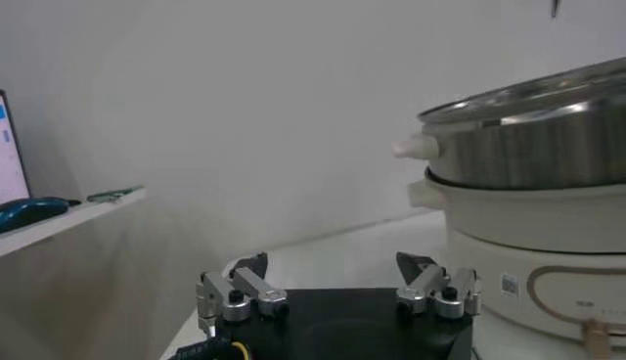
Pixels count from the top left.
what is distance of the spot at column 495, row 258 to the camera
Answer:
305 mm
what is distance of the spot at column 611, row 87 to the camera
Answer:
213 mm
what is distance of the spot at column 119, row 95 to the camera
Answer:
689 mm
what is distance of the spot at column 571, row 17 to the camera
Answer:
587 mm
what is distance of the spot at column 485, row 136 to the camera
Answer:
275 mm
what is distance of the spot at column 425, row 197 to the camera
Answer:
365 mm
